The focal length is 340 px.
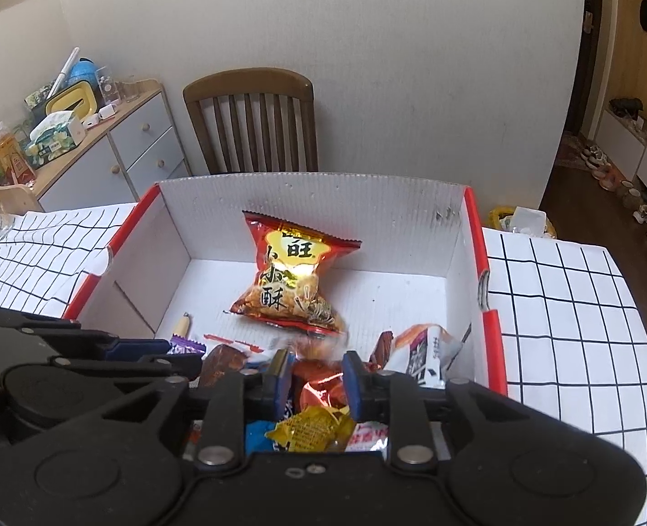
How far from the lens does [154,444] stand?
0.173ft

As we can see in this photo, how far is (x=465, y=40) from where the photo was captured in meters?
0.700

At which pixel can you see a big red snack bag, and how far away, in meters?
[293, 283], 0.256 meters

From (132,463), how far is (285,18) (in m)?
0.979

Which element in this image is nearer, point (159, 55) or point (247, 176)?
point (247, 176)

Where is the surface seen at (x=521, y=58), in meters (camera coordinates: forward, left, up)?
(0.690, -0.547, 0.571)

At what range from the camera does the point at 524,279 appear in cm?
30.3

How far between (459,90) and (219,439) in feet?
3.302

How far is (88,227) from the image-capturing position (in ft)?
1.417

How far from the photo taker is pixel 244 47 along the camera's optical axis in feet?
2.641

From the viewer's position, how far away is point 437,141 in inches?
37.45

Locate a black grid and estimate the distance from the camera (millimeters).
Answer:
(565, 315), 268 millimeters

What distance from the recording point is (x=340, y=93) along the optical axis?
0.890 m

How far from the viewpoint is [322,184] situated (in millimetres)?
264

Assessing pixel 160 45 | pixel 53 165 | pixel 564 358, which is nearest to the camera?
pixel 564 358

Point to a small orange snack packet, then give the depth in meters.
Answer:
(315, 344), 0.260 meters

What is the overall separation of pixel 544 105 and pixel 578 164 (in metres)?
1.525

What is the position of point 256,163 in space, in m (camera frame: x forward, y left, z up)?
(1.058, 0.218, 0.327)

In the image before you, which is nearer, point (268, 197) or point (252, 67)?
point (268, 197)

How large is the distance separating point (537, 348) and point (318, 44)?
2.884 feet
